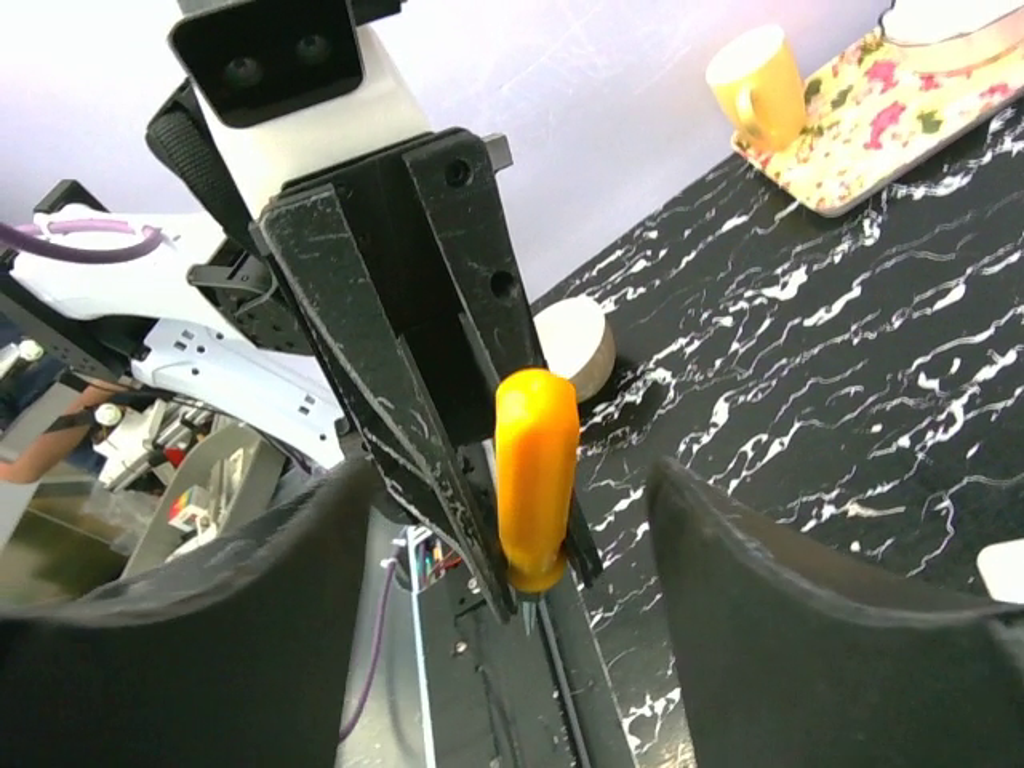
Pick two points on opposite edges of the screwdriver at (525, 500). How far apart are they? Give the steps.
Real span ~ 1.5 cm
Opposite edges: (498, 500), (570, 500)
Span in pixels = 570 - 498 = 72 px
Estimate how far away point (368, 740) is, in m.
0.551
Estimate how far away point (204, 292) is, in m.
0.319
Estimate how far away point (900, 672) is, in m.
0.060
